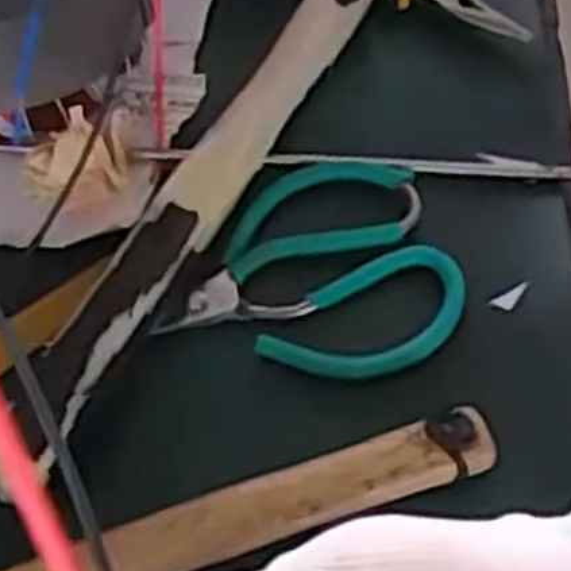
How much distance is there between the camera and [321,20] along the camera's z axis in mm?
555

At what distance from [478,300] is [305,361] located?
0.08 meters

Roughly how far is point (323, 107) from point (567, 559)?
0.38m

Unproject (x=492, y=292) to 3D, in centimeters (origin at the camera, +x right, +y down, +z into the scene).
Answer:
(9.4, 0.3, 49.5)

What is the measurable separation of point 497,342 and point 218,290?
0.13 m

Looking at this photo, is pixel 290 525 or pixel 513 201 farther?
pixel 513 201

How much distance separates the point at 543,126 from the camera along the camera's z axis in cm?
56.5

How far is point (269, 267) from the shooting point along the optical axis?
0.50 meters

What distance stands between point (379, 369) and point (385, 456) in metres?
0.05

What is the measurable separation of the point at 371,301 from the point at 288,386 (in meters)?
0.06

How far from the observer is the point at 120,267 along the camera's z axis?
467 millimetres

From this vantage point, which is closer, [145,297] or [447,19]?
[145,297]

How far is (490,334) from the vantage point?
1.594 feet

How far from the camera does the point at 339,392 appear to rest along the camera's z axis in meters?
0.47

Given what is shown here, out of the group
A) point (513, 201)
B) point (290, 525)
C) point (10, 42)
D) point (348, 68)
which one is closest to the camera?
point (290, 525)

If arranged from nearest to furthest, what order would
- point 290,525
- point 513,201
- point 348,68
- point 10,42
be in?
point 290,525, point 10,42, point 513,201, point 348,68

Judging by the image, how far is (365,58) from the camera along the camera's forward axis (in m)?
0.59

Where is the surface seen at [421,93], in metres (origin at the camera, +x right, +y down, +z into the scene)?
(0.075, -0.105, 0.582)

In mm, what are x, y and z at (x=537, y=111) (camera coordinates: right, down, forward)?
(135, -93, 571)

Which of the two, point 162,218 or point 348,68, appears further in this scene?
point 348,68

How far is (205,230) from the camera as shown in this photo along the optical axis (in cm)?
48.9

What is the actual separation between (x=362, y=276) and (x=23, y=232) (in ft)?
0.54

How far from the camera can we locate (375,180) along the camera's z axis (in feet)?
1.73
